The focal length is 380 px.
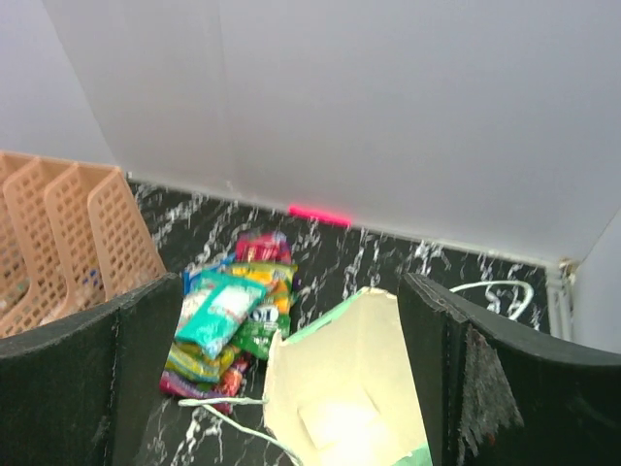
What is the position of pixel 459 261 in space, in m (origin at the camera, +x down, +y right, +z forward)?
(0.053, 0.313, 0.804)

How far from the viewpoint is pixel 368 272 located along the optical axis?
0.793m

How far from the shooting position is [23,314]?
665 millimetres

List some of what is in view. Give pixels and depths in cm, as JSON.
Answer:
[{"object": "snacks", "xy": [222, 313], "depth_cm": 60.0}]

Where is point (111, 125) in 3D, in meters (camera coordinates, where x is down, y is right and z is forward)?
(-0.293, -0.529, 1.001)

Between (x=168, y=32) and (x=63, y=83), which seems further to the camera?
(x=63, y=83)

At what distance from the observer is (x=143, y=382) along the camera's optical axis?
0.110 m

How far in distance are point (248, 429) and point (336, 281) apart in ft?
1.056

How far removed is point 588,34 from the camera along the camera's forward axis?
0.543m

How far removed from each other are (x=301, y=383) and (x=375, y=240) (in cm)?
42.7

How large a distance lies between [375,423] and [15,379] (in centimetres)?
59.3

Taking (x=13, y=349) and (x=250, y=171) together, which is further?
(x=250, y=171)

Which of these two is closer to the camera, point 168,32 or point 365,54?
point 365,54

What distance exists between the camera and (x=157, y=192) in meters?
1.023

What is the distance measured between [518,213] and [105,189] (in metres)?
0.761

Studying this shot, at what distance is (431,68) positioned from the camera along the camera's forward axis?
646 mm

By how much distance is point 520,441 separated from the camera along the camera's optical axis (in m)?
0.073

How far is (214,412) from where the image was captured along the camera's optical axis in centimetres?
59.3
